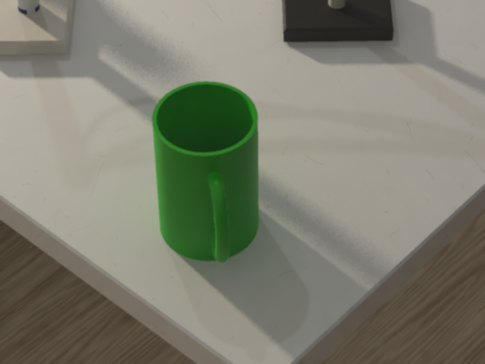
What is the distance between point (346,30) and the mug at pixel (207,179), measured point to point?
Approximately 26.6 centimetres.
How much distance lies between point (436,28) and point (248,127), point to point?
Approximately 26.6 centimetres.
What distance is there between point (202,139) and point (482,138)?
Approximately 22.6 centimetres.
